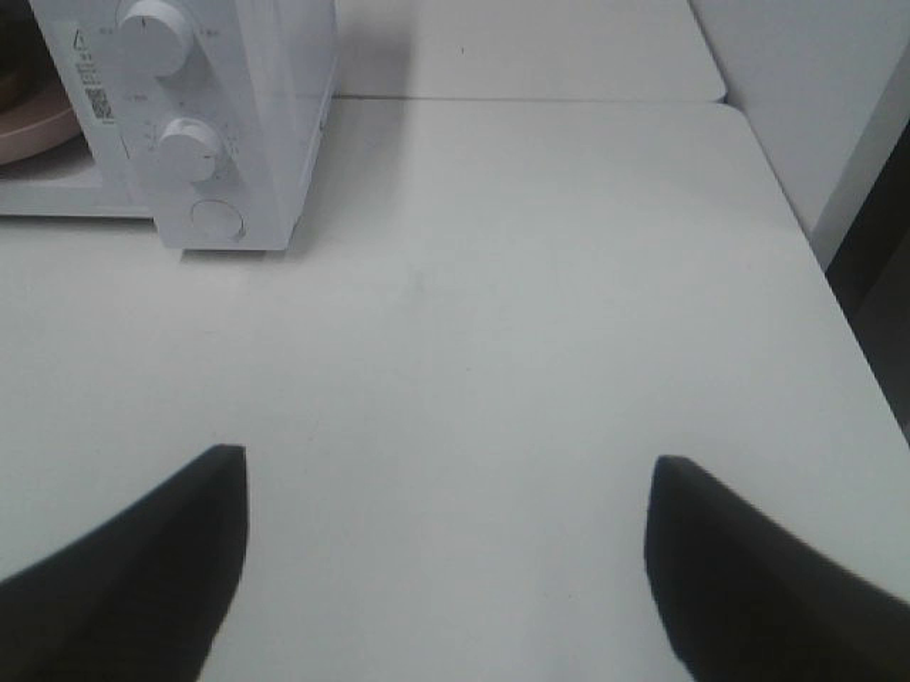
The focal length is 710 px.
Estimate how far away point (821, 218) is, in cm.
55.1
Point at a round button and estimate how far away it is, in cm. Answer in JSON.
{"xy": [157, 31], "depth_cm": 39.1}
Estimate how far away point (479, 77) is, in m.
0.71
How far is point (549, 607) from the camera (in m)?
0.36
